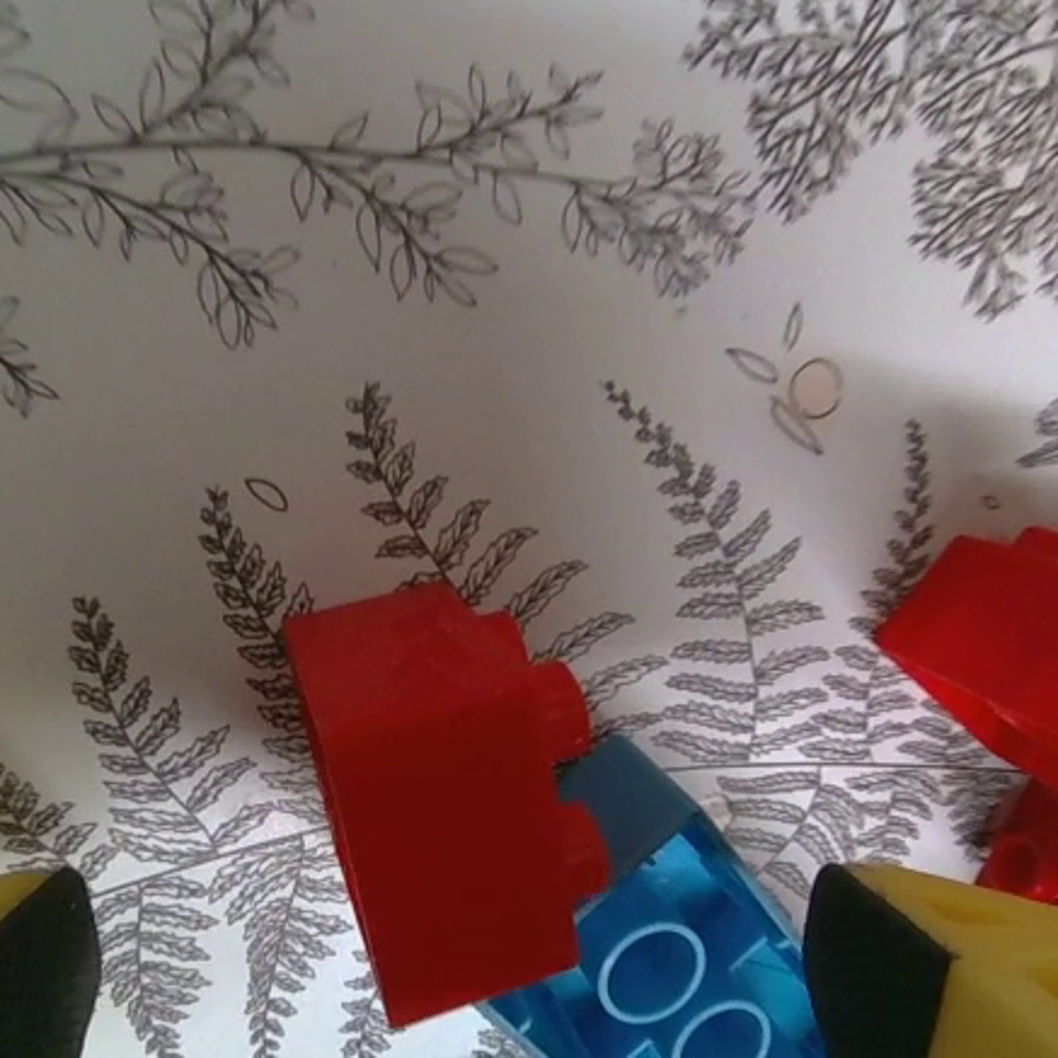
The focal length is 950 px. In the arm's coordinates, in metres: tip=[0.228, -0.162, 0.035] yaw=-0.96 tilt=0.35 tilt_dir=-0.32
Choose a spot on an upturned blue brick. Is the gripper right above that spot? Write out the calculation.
Upturned blue brick: pixel (691, 1013)
Where the gripper would land: (450, 910)
Gap right in the picture ≈ 0.030 m
Gap up in the picture ≈ -0.022 m
Picture right, in the arm's axes = (cos(yaw), sin(yaw)) = (cos(-0.96), sin(-0.96)) = (0.574, -0.819)
Picture up, in the arm's axes = (-sin(yaw), cos(yaw)) = (0.819, 0.574)
Move = gap right · picture right + gap up · picture up = 0.030 · (0.574, -0.819) + (-0.022) · (0.819, 0.574) = (-0.001, -0.037) m
Target = tip + move = (0.228, -0.162) + (-0.001, -0.037) = (0.227, -0.199) m
Distance to move = √((-0.001)² + (-0.037)²) = 0.037 m
Lined up (within 0.02 m)? 0.037 ≥ 0.02, so no
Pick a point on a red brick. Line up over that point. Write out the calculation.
Red brick: pixel (449, 792)
Where the gripper would land: (450, 910)
Gap right in the picture ≈ -0.002 m
Gap up in the picture ≈ 0.018 m
Picture right, in the arm's axes = (cos(yaw), sin(yaw)) = (cos(-0.96), sin(-0.96)) = (0.574, -0.819)
Picture up, in the arm's axes = (-sin(yaw), cos(yaw)) = (0.819, 0.574)
Move = gap right · picture right + gap up · picture up = -0.002 · (0.574, -0.819) + 0.018 · (0.819, 0.574) = (0.014, 0.012) m
Target = tip + move = (0.228, -0.162) + (0.014, 0.012) = (0.242, -0.150) m
Distance to move = √(0.014² + 0.012²) = 0.018 m
Lined up to begin with (within 0.02 m)? 0.018 < 0.02, so yes
